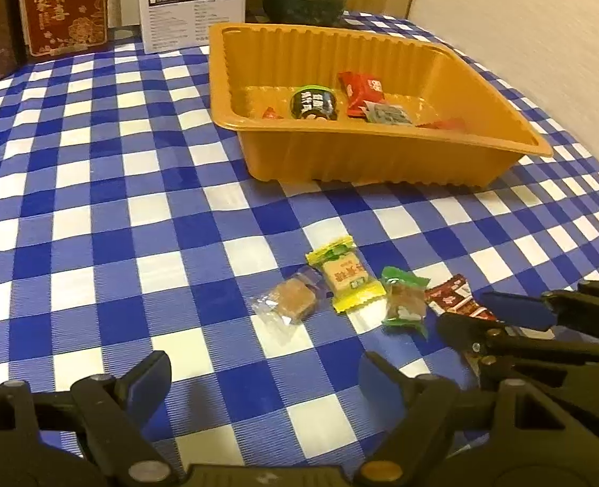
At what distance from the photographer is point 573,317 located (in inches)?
6.82

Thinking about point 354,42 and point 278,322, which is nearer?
point 278,322

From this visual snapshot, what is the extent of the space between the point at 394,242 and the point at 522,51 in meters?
0.49

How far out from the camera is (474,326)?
0.616 ft

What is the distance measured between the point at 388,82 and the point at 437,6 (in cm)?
38.5

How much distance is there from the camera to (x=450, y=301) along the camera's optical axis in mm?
229

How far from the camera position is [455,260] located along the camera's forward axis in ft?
0.86

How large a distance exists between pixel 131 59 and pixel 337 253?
1.197 ft

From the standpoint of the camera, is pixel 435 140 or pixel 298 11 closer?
pixel 435 140

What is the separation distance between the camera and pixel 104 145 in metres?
0.29

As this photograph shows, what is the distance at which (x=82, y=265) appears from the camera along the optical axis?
0.21 meters

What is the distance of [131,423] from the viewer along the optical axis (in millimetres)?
70

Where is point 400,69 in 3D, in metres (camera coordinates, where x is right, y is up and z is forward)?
(0.116, 0.195, 0.405)

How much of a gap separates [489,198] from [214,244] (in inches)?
9.40

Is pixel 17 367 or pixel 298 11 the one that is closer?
pixel 17 367

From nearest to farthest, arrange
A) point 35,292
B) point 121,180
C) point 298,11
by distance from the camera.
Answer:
point 35,292 < point 121,180 < point 298,11

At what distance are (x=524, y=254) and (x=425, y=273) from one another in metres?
0.10

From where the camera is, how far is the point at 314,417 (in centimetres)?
17.9

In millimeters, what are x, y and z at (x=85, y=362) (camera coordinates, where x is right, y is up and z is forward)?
(-108, -60, 174)

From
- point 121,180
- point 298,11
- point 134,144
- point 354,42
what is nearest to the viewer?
point 121,180

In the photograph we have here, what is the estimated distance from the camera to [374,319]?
223 millimetres

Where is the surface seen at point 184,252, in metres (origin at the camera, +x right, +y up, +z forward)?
(-0.070, -0.005, 0.235)

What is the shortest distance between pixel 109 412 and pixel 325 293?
0.542ft
